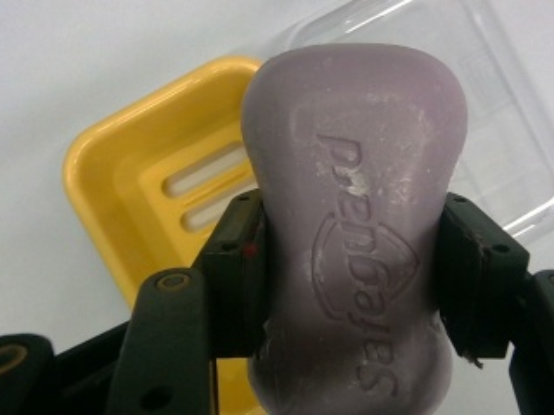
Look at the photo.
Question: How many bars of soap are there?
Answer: There is one bar of soap.

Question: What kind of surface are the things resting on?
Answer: They are resting on a plain, whitish surface.

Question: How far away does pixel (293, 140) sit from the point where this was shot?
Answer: That's 7.1cm.

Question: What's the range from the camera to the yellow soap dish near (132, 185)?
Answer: Estimated at 16.9cm.

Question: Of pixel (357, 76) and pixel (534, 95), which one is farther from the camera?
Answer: I'd go with pixel (534, 95).

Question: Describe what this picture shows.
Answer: A black gripper holds a purple Safeguard soap bar above a yellow soap dish with slots, with a clear plastic lid or tray beside it.

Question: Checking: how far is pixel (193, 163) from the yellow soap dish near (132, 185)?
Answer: I get 2.7cm.

